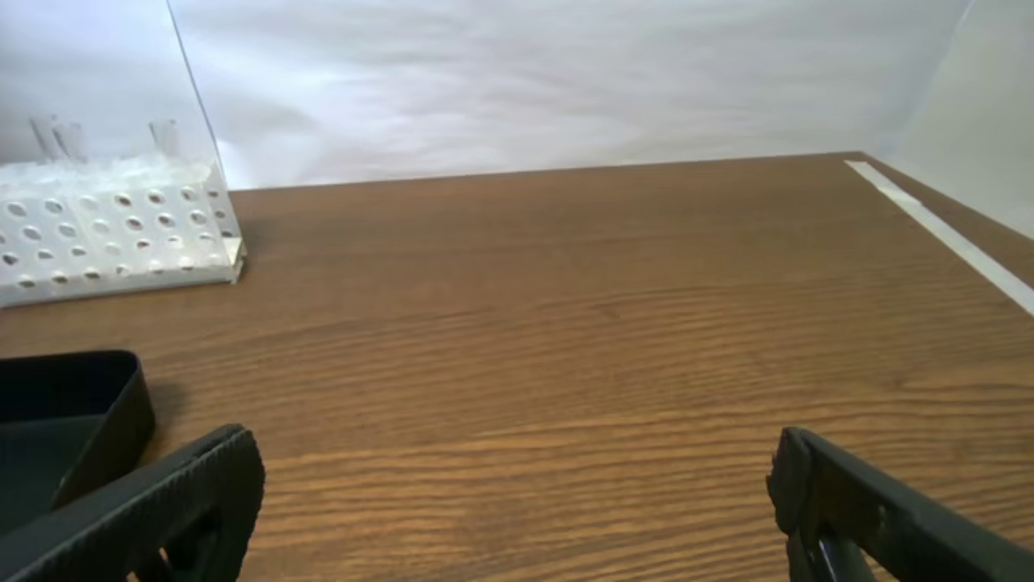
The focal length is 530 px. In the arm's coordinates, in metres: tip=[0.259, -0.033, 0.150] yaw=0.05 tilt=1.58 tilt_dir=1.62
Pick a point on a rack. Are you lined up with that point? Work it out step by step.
Rack: at (112, 235)
Spot straight below the gripper: below the picture
Gap right in the picture ≈ -0.322 m
Gap up in the picture ≈ 0.264 m
Picture right, in the arm's axes = (cos(yaw), sin(yaw)) = (cos(0.05), sin(0.05)) = (0.999, 0.050)
Picture up, in the arm's axes = (-sin(yaw), cos(yaw)) = (-0.050, 0.999)
Move = gap right * picture right + gap up * picture up = -0.322 * (0.999, 0.050) + 0.264 * (-0.050, 0.999) = (-0.335, 0.248) m
New position = tip + move = (0.259, -0.033) + (-0.335, 0.248) = (-0.076, 0.215) m
Length of the move = sqrt((-0.335)^2 + 0.248^2) = 0.417 m
Lined up (within 0.02 m)? 0.417 >= 0.02, so no
